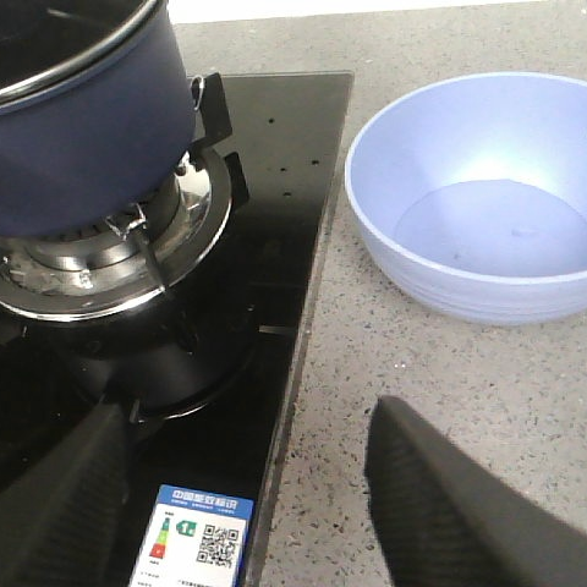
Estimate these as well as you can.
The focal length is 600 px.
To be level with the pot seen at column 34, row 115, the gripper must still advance 17.7 cm.
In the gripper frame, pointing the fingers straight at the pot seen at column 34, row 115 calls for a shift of 9.3 cm to the left and 4.6 cm up.
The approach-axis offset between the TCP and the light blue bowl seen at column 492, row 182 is 24.9 cm.
